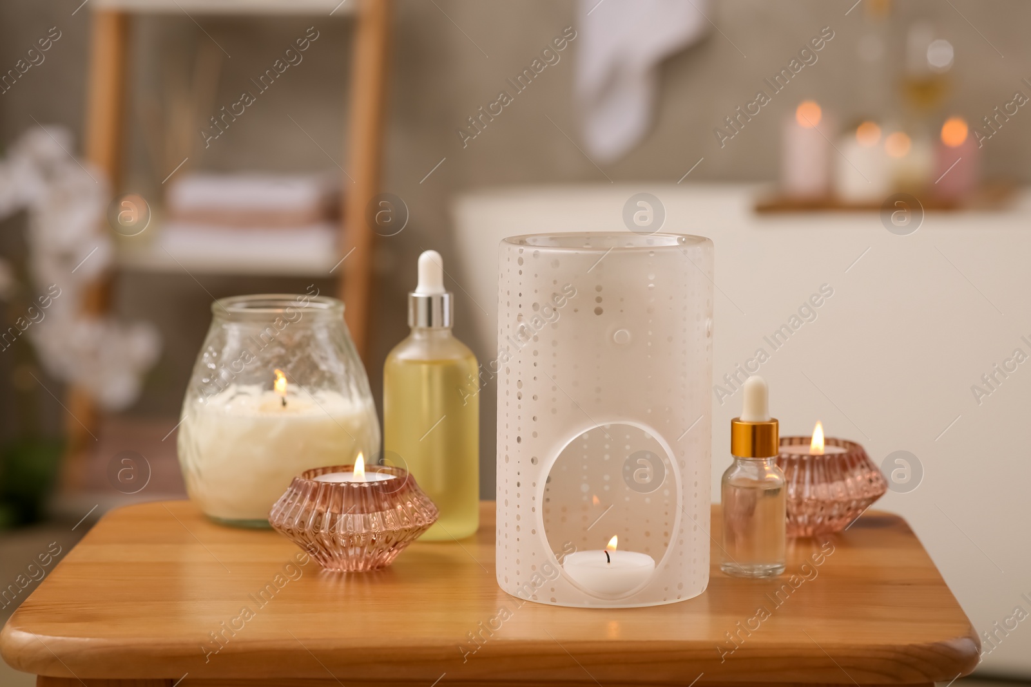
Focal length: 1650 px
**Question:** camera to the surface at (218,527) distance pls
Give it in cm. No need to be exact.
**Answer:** 80 cm.

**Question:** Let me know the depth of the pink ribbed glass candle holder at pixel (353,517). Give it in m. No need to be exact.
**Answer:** 0.71 m.

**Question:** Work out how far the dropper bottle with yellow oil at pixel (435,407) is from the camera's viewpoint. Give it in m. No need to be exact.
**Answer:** 0.77 m.

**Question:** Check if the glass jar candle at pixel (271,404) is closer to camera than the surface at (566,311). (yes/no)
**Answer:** No.

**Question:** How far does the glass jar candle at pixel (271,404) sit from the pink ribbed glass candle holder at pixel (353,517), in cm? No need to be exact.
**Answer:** 10 cm.

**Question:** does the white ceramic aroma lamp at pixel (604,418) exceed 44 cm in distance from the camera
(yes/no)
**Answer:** Yes.

